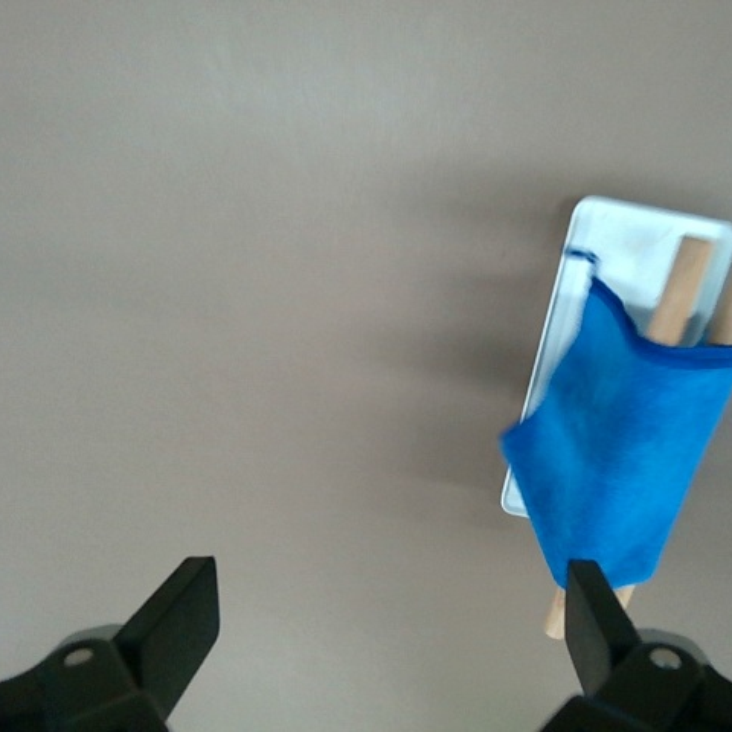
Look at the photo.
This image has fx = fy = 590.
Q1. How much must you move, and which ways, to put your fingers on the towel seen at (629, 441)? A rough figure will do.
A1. 0.11 meters to the right, 0.01 meters up and 0.14 meters forward to get there.

